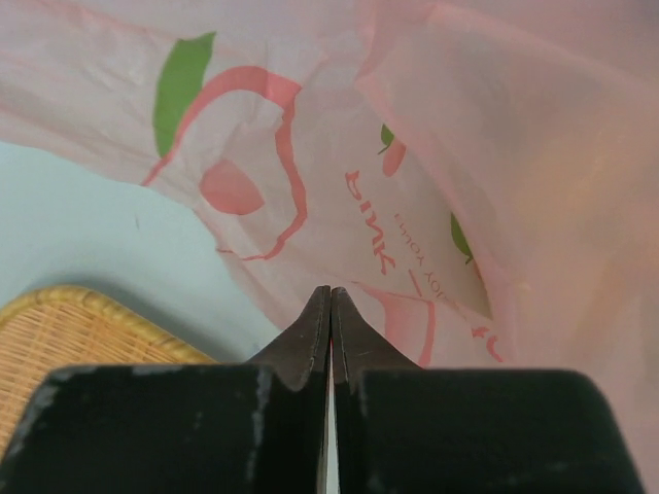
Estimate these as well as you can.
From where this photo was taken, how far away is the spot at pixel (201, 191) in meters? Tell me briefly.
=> Somewhere near 0.28 meters.
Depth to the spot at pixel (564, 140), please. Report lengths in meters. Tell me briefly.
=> 0.27 meters, roughly.
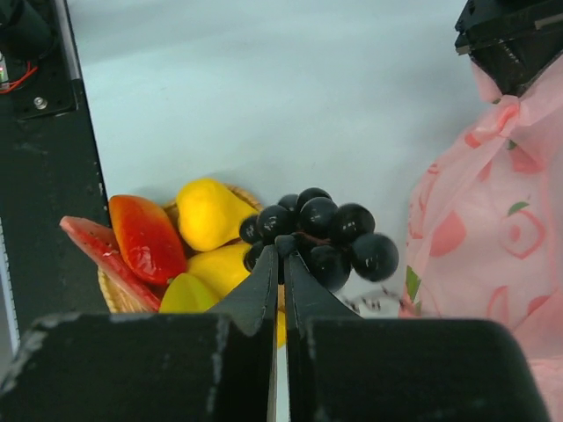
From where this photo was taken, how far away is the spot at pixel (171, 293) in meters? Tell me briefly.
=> Somewhere near 0.31 meters.
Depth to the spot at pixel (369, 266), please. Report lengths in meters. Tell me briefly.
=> 0.13 meters, roughly.
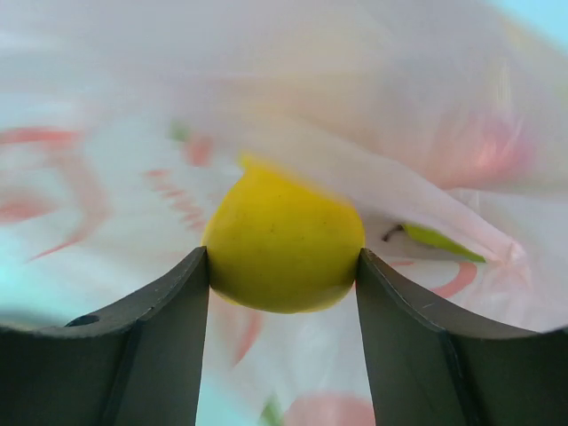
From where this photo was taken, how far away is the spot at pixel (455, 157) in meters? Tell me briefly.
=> Somewhere near 0.29 meters.
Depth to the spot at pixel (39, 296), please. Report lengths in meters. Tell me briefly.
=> 0.29 meters, roughly.
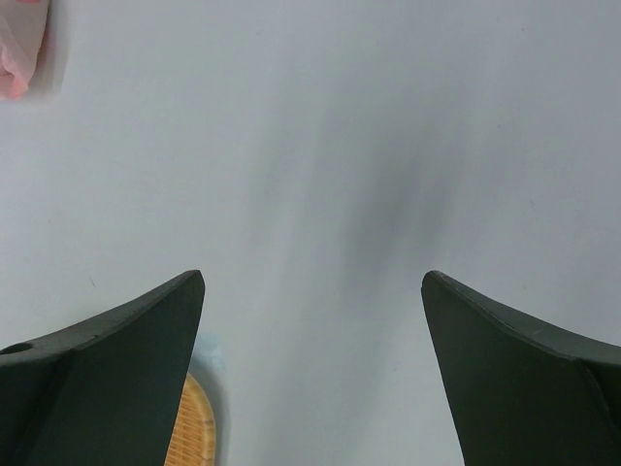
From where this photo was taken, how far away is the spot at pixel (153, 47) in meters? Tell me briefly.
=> Somewhere near 0.35 meters.
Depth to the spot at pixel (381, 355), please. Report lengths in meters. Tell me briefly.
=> 0.29 meters, roughly.
